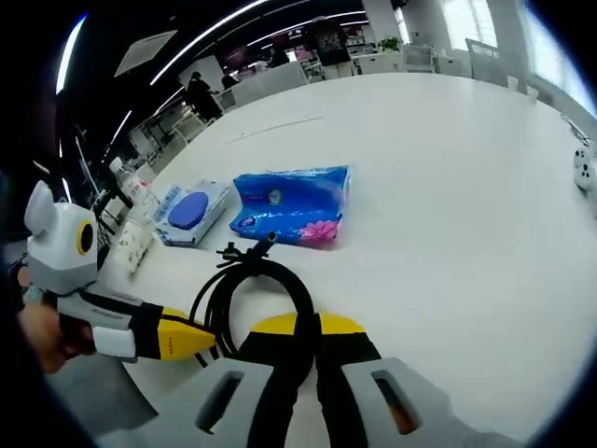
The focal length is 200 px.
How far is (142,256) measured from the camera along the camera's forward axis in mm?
267

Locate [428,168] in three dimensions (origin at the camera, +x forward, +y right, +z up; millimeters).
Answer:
(191, 141, 68)

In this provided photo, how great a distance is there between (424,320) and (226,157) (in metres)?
0.46

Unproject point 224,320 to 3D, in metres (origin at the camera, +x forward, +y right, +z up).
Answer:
(0.140, -0.070, -0.078)

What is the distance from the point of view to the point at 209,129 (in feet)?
2.68

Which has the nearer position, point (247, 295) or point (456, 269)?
point (456, 269)

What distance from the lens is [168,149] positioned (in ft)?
12.07

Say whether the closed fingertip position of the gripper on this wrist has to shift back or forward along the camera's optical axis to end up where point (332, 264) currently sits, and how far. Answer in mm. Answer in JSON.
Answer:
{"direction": "forward", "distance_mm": 29}

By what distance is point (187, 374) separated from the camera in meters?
0.12

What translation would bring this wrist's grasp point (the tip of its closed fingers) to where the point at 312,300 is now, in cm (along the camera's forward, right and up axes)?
(1.4, -0.7, 0.0)

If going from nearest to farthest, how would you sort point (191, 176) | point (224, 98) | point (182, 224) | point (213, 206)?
point (213, 206) → point (182, 224) → point (191, 176) → point (224, 98)

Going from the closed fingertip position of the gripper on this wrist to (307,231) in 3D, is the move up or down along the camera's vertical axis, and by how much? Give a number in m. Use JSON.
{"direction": "up", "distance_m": 0.051}

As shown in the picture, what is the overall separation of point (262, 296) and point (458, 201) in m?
0.20

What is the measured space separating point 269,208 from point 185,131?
3380 mm

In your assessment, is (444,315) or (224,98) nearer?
(444,315)

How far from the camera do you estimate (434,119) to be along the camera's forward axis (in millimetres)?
262

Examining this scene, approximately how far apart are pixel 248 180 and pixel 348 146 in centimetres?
15.5

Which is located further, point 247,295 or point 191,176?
point 191,176

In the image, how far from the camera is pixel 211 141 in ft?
1.96

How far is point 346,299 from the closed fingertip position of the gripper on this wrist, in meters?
0.02

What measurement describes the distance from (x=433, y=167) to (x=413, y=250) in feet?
0.39

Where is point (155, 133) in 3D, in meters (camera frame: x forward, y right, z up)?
(3.600, -4.062, 2.481)

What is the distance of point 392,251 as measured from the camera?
146 millimetres

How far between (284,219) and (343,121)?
255 mm

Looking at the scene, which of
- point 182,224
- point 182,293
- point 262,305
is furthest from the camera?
point 182,224

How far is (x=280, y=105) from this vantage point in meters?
0.60

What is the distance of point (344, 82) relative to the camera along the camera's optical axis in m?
0.62
